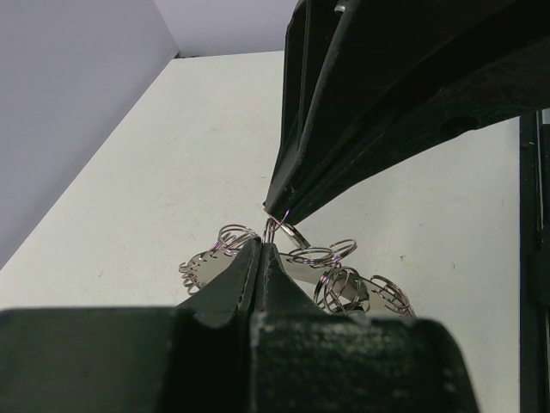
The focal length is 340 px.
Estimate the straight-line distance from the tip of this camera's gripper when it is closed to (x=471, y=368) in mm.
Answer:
255

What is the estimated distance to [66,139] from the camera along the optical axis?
631mm

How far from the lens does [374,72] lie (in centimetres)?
7.7

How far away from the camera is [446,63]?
0.249ft

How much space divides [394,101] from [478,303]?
30.2 cm

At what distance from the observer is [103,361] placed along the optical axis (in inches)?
1.21

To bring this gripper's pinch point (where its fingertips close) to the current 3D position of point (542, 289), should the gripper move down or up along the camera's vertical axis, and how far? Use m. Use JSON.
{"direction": "down", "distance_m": 0.056}

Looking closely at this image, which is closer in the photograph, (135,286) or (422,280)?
(422,280)

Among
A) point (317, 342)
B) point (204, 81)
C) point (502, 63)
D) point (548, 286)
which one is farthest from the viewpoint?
point (204, 81)

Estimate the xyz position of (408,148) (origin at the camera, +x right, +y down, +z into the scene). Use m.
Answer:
(0.040, -0.018, 0.099)

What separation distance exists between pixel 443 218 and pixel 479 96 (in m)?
0.335

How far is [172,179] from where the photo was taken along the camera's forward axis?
550 mm

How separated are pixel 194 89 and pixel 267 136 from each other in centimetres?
25.3

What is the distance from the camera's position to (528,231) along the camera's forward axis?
34.5 cm

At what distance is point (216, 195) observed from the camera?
50.0cm

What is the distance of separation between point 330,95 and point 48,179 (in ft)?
2.214

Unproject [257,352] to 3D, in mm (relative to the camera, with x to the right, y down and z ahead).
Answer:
(-2, 14, 32)

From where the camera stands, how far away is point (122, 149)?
64.6 centimetres

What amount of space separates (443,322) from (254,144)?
0.364m

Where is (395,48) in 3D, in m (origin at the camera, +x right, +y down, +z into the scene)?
(0.025, -0.033, 0.069)

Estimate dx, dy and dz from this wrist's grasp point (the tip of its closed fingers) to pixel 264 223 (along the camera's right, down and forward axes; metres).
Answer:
(-0.007, 0.000, 0.295)

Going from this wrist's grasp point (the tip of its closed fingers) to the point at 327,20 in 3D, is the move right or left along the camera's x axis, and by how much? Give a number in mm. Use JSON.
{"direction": "right", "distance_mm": 22}

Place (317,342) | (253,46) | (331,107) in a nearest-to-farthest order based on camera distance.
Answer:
(317,342)
(331,107)
(253,46)

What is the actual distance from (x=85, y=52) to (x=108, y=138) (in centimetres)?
16.2

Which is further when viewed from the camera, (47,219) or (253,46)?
(253,46)

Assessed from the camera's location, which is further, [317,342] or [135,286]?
[135,286]

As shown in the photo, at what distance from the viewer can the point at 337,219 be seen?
0.416 meters
